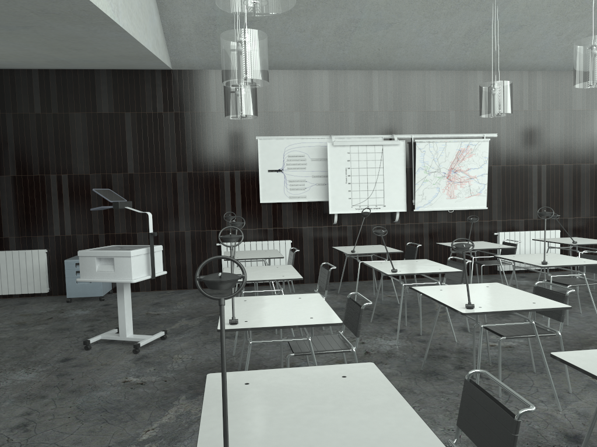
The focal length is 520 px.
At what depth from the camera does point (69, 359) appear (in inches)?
177

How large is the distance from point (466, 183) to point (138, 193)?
4.99 meters

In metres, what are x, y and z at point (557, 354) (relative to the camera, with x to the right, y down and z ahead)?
(1.12, 0.57, 2.24)

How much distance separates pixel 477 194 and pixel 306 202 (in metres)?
2.70

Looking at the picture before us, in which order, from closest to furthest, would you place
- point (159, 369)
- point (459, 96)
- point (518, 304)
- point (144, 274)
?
1. point (518, 304)
2. point (159, 369)
3. point (144, 274)
4. point (459, 96)

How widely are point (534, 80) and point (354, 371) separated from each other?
7704 millimetres

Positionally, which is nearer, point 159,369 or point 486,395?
point 486,395

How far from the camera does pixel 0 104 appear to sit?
7267 millimetres

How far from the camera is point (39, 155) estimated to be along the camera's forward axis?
7356mm

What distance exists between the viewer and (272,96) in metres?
7.77

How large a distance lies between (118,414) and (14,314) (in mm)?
3806

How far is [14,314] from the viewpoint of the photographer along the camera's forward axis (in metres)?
6.35

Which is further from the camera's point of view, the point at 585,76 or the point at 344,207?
the point at 344,207

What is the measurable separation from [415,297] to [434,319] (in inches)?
45.5

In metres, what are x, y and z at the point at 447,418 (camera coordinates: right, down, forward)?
(0.91, 1.19, 3.15)

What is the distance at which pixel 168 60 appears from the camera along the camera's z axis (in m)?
7.17

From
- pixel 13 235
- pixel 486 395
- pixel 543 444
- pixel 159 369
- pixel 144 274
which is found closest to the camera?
pixel 486 395

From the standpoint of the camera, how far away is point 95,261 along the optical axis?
4619 millimetres

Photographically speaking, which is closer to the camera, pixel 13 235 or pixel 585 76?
pixel 585 76

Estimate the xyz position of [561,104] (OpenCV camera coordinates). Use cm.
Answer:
(424, -193, 835)

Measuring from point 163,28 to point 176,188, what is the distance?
7.32 ft

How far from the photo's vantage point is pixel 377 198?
779cm

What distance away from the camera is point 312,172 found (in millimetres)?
7830
